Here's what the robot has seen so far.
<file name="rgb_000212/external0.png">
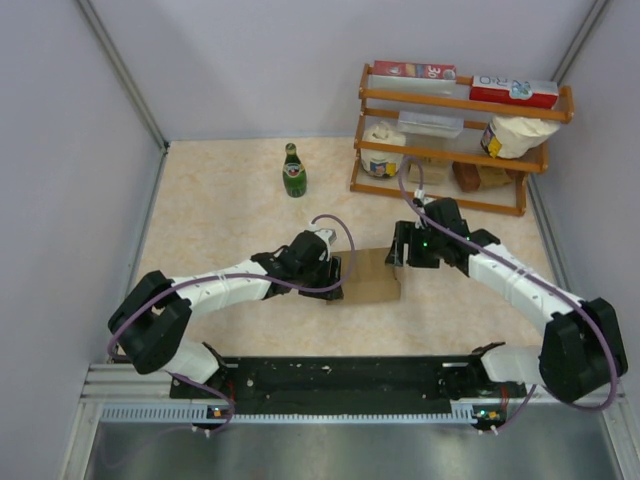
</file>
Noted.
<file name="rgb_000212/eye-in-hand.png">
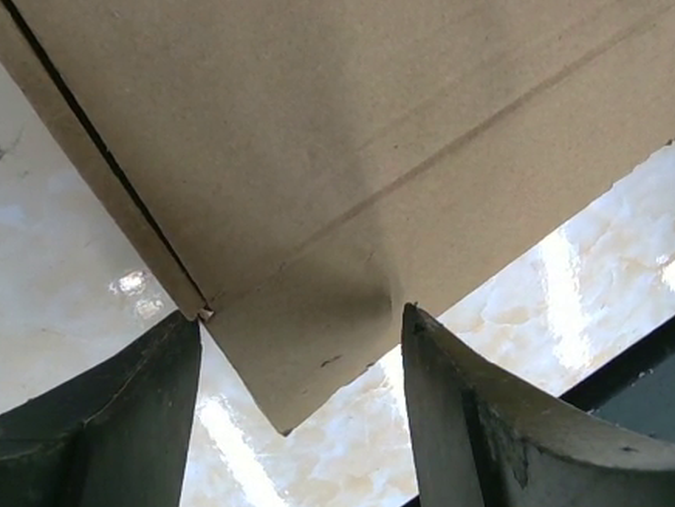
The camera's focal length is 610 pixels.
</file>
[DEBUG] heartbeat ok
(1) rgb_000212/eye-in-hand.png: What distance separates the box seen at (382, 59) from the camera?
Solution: The box seen at (382, 59) sits about 120 mm away.
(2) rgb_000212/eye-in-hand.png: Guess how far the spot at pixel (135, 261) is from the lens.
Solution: Maybe 166 mm.
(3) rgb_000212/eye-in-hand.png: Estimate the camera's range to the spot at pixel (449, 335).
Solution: It's 125 mm away.
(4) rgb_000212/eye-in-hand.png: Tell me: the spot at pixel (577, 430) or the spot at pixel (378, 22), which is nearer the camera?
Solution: It looks like the spot at pixel (577, 430) is nearer.
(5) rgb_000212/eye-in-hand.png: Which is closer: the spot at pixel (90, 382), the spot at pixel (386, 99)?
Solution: The closer one is the spot at pixel (90, 382).
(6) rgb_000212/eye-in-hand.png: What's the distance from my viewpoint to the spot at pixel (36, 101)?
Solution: The camera is 96 mm from the spot at pixel (36, 101).
